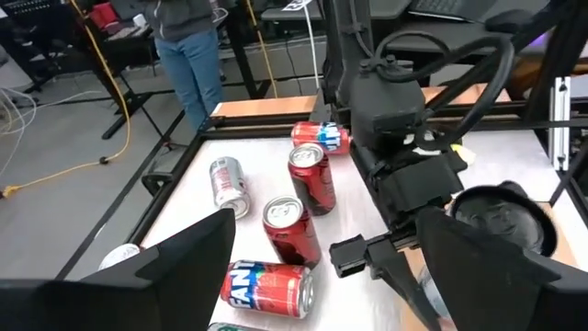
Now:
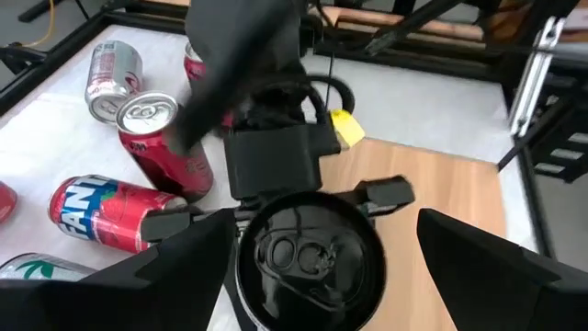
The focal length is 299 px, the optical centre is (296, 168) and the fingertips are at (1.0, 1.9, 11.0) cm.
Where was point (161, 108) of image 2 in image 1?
[290, 207]
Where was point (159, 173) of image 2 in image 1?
[291, 251]
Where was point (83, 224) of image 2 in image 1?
[247, 297]
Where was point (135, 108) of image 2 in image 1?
[273, 208]
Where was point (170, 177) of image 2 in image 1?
[299, 253]
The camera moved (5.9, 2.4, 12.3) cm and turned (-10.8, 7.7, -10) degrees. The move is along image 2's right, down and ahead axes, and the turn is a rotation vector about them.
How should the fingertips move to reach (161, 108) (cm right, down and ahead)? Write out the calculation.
Match in image 1: (290, 207)
Lens distortion: small
Corrected for the turn = (290, 207) rotated by (10.8, -7.7, 10) degrees = (248, 146)
Parallax in x = 248 - 161 = 87 px
Pixels from centre = 248 - 296 = -48 px
Depth = (focal length × move right - pixels from centre × move ahead) / parallax = (299 × 5.9 - (-48) × 12.3) / 87 = (1764.1 - (-590.4)) / 87 = 2354.5 / 87 = 27.1 cm
Right of the camera = (x - centre x) × depth / focal length = (161 - 296) × 27.1 / 299 = -12.2 cm
Down from the camera = (y - centre y) × depth / focal length = (108 - 168) × 27.1 / 299 = -5.4 cm
Offset = (right, down, depth) - fingertips = (-12.2, -5.4, 27.1) - (1.0, 1.9, 11.0) = (-13.2, -7.3, 16.1) cm
Between the fingers? no
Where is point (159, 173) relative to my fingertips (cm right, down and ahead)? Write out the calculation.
Match in image 1: (291, 251)
Lens distortion: small
Corrected for the turn = (291, 251) rotated by (10.8, -7.7, 10) degrees = (242, 188)
Parallax in x = 242 - 159 = 83 px
Pixels from centre = 242 - 296 = -54 px
Depth = (focal length × move right - pixels from centre × move ahead) / parallax = (299 × 5.9 - (-54) × 12.3) / 83 = (1764.1 - (-664.2)) / 83 = 2428.3 / 83 = 29.3 cm
Right of the camera = (x - centre x) × depth / focal length = (159 - 296) × 29.3 / 299 = -13.4 cm
Down from the camera = (y - centre y) × depth / focal length = (173 - 168) × 29.3 / 299 = 0.5 cm
Offset = (right, down, depth) - fingertips = (-13.4, 0.5, 29.3) - (1.0, 1.9, 11.0) = (-14.4, -1.4, 18.3) cm
Between the fingers? no
